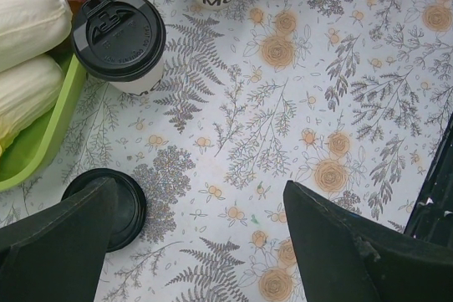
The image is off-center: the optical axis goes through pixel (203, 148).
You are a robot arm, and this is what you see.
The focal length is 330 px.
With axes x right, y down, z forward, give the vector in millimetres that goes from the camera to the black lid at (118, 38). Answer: (-79, -102, 305)
